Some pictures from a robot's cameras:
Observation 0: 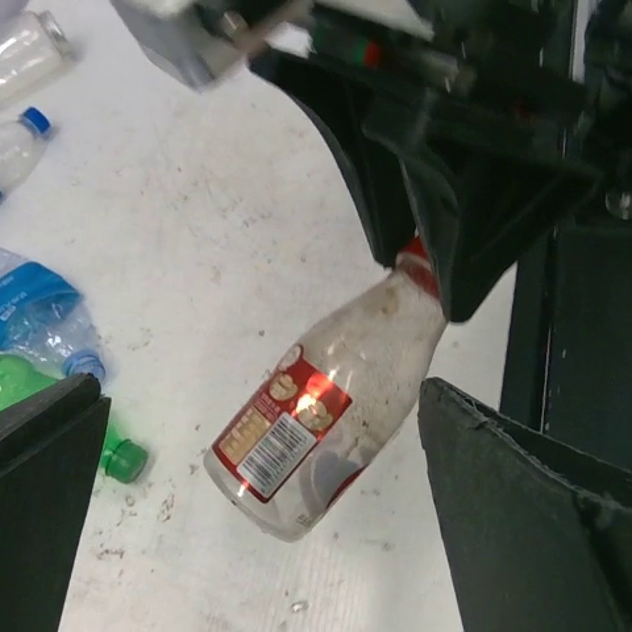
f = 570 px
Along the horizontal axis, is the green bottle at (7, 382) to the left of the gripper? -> yes
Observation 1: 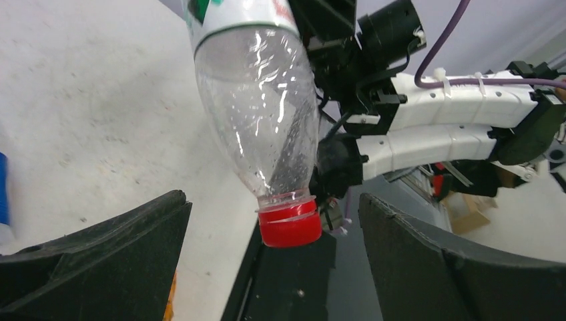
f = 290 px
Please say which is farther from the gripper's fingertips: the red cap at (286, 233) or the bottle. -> the bottle
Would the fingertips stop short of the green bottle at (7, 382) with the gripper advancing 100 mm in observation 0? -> yes
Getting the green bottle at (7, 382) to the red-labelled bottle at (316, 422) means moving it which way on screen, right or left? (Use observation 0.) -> right
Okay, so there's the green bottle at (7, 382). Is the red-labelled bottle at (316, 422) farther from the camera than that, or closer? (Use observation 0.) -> closer
